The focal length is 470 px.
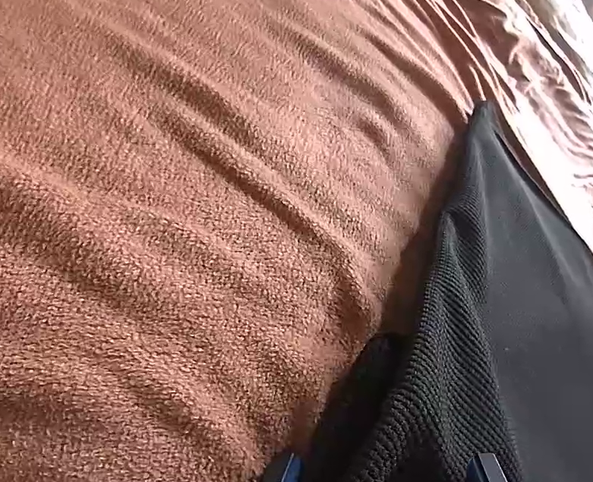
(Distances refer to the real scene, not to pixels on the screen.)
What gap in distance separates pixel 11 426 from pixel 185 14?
166mm

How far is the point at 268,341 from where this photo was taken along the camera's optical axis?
129mm

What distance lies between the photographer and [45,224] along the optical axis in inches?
3.99

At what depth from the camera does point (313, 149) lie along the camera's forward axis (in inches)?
7.50

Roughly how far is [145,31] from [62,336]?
12.0 centimetres

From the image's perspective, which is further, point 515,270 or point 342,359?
point 515,270

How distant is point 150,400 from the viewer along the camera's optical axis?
0.10 meters

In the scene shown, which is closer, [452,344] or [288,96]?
[452,344]

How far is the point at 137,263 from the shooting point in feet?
0.37

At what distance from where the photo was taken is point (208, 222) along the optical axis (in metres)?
0.14

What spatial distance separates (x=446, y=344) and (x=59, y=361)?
0.12 m

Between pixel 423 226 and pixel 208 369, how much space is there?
134 mm

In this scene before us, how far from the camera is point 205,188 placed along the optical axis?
143mm

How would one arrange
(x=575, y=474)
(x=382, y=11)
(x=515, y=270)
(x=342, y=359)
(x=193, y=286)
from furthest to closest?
1. (x=382, y=11)
2. (x=515, y=270)
3. (x=575, y=474)
4. (x=342, y=359)
5. (x=193, y=286)

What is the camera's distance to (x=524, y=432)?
0.539 feet

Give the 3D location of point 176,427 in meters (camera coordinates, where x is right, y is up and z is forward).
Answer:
(-0.029, -0.041, 0.101)

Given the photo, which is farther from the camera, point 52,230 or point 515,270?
point 515,270

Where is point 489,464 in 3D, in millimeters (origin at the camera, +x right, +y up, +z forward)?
(44, -51, 93)

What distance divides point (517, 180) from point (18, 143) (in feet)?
0.92

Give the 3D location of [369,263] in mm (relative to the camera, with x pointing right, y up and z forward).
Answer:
(27, -8, 174)

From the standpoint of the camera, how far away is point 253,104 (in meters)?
0.17

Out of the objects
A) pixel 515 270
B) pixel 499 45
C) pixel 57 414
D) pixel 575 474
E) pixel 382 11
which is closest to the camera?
pixel 57 414

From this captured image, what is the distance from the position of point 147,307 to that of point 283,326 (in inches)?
1.65
